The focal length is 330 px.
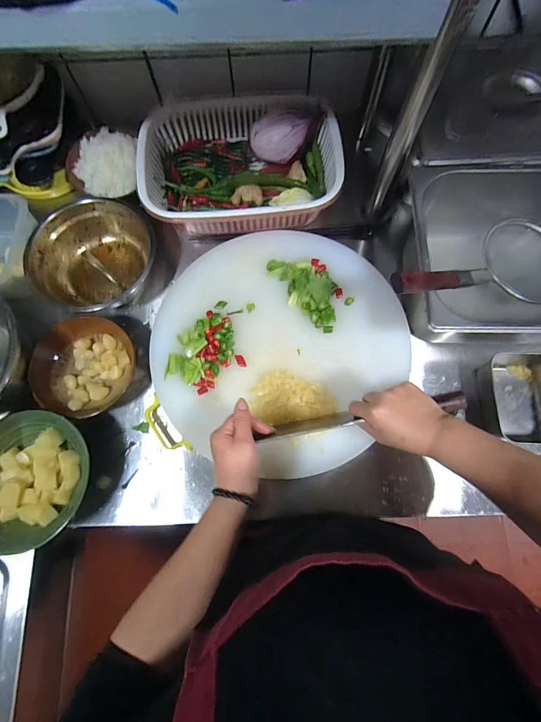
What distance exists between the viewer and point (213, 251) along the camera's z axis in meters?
0.58

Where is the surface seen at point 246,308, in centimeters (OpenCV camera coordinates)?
(-4.1, -8.8, 55.6)

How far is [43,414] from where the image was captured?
1.558ft

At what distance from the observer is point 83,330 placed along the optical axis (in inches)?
21.49

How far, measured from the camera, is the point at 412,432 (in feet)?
1.22

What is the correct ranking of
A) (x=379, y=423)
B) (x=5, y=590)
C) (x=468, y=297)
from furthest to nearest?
(x=468, y=297) > (x=5, y=590) > (x=379, y=423)

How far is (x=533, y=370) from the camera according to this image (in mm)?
527

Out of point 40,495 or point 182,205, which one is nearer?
point 40,495

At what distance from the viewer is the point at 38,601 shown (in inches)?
18.26

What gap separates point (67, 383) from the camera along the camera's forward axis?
530 millimetres

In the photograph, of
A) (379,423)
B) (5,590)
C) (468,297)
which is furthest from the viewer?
(468,297)

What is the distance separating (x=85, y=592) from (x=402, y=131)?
0.97 metres

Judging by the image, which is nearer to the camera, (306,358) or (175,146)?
(306,358)

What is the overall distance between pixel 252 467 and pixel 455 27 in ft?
1.65

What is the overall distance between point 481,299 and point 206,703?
2.063ft

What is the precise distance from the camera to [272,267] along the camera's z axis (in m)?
0.57

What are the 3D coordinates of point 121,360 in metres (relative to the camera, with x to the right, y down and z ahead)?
(-0.240, 0.000, 0.531)

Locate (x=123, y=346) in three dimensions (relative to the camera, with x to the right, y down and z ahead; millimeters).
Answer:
(-243, -23, 548)

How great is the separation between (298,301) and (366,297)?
0.376 ft

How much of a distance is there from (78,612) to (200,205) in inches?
32.02

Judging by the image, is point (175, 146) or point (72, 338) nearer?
point (72, 338)

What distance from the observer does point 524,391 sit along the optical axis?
1.731ft

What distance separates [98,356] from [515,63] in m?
0.85
